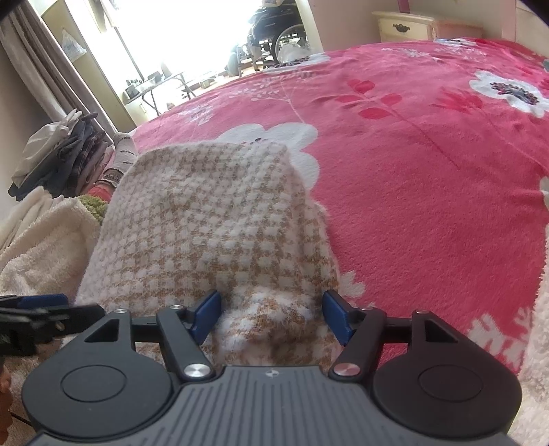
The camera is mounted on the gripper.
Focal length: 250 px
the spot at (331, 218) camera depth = 9in.
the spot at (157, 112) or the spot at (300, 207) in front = The spot at (300, 207).
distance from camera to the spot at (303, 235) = 7in.
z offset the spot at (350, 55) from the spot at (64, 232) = 12in.
